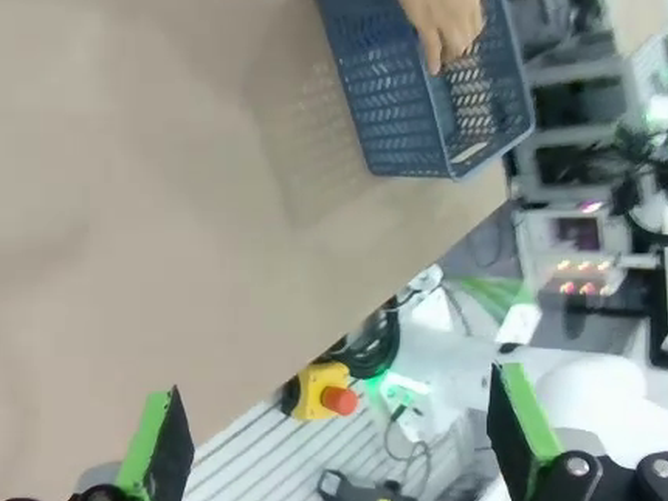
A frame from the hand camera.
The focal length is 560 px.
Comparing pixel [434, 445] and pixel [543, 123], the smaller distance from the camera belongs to pixel [434, 445].
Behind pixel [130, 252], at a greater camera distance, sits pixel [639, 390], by 0.181 m.
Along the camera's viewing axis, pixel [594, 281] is 2.697 m out.
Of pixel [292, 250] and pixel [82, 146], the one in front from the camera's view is pixel [82, 146].
